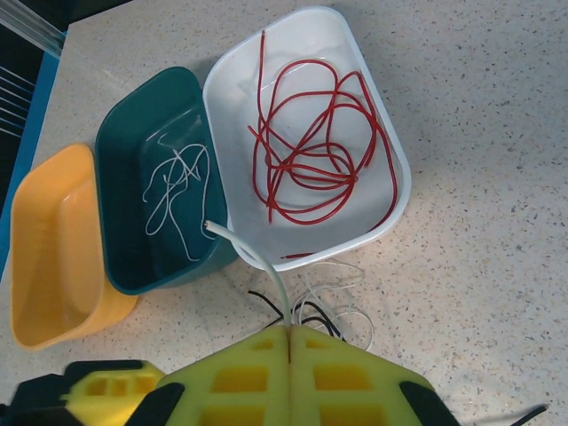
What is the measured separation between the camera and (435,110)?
328mm

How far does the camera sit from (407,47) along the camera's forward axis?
0.35 meters

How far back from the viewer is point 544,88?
0.29 meters

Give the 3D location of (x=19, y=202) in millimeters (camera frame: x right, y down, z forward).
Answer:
(-369, -19, 478)

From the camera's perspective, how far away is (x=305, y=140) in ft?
1.21

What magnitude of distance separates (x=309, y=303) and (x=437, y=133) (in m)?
0.20

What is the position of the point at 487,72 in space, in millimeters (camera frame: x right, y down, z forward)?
(186, -132, 316)

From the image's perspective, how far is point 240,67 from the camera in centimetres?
38.2

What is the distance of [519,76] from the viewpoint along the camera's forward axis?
0.30 m

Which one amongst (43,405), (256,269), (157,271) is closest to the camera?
(43,405)

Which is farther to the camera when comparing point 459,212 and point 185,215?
point 185,215

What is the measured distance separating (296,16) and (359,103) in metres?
0.11

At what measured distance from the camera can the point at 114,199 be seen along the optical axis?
415mm

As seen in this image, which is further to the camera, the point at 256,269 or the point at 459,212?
the point at 256,269

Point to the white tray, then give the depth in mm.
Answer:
(365, 200), 331 mm

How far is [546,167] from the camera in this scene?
10.98 inches

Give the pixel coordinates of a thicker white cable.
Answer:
[257,257]

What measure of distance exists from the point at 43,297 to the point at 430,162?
498 millimetres

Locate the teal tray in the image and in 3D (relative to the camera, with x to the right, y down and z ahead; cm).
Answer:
(120, 141), at (-21.6, -9.8, 45.2)

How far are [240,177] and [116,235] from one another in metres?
0.16

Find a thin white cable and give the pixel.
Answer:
(178, 191)

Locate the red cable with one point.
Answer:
(310, 132)
